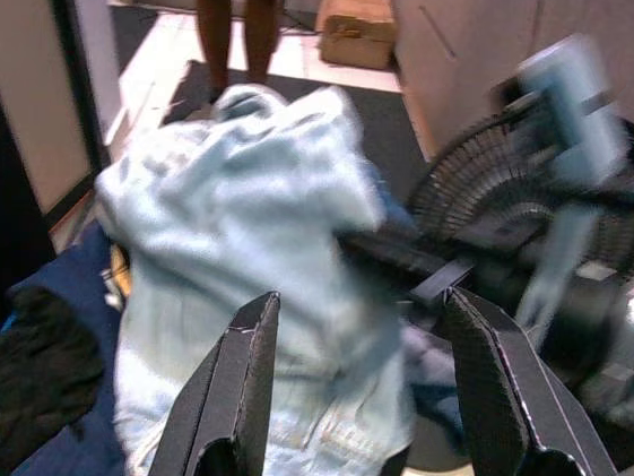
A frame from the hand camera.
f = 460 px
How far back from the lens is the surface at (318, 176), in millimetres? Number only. 264
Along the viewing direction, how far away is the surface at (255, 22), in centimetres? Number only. 129.4
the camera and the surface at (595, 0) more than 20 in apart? Yes.
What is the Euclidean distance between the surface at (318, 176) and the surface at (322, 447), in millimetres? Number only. 153
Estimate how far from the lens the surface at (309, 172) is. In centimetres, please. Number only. 26.6
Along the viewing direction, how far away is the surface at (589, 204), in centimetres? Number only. 16.2
